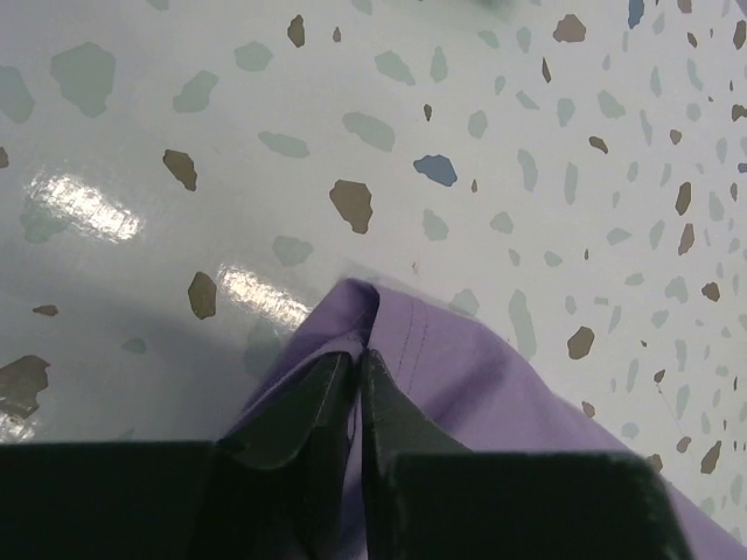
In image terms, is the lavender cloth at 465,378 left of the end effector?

No.

